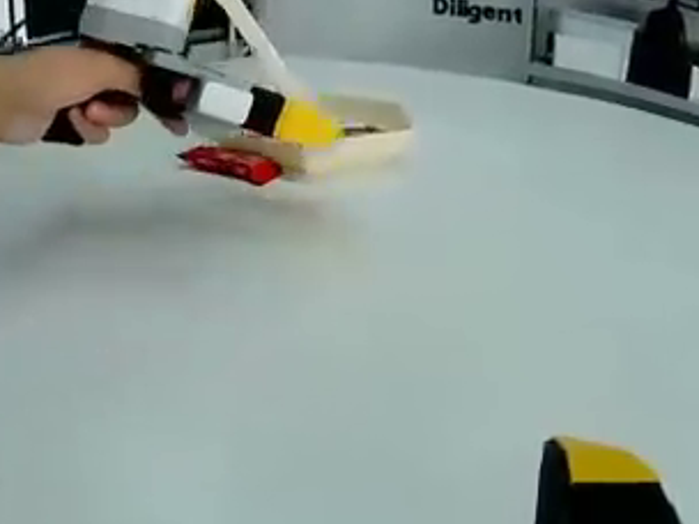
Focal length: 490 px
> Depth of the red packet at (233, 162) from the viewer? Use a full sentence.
Seen from the camera, the red packet at (233, 162) lies at a depth of 15.6in.
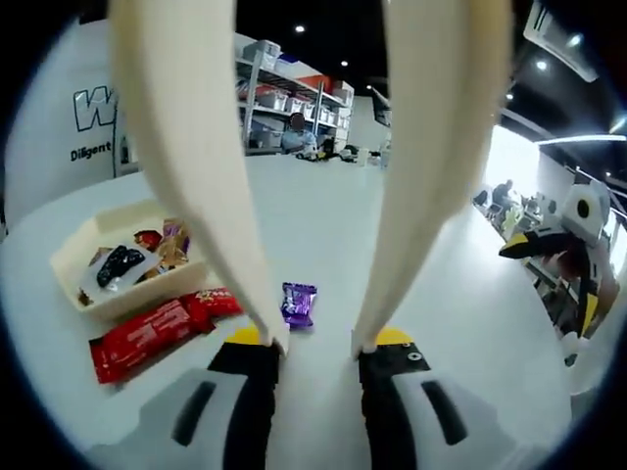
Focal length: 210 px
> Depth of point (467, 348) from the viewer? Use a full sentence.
Seen from the camera, point (467, 348) lies at a depth of 4.6in.
